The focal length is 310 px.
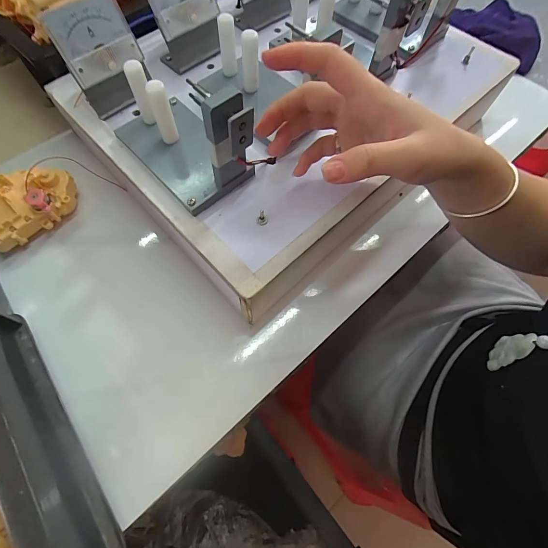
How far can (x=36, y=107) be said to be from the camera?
39.9 cm

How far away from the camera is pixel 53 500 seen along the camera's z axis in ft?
0.726

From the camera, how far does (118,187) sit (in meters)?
0.336

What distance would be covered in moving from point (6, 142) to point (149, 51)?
22.3 centimetres

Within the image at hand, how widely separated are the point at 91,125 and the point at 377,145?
26.5 centimetres

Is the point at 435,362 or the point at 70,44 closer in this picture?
the point at 70,44

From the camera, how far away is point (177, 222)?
0.255m

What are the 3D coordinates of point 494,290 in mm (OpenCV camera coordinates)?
(317, 22, 473)

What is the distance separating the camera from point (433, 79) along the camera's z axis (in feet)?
1.103

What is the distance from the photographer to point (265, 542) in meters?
0.450

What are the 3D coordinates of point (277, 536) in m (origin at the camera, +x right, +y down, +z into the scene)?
(0.003, 0.370, 0.454)

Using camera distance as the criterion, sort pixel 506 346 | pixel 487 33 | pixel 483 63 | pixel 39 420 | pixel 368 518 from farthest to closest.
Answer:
pixel 368 518
pixel 487 33
pixel 483 63
pixel 506 346
pixel 39 420

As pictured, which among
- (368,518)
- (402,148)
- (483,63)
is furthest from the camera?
(368,518)

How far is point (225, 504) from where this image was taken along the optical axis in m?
0.469

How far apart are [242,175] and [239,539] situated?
49.1 cm

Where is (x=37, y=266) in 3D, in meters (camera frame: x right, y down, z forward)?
(-0.242, -0.008, 0.308)

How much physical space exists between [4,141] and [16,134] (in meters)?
0.018

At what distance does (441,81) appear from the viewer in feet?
1.113

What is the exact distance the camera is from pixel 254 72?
0.944 feet

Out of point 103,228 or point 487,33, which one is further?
point 487,33

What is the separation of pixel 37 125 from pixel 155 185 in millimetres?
269

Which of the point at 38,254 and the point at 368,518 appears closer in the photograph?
the point at 38,254

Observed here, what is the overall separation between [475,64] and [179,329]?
421 mm
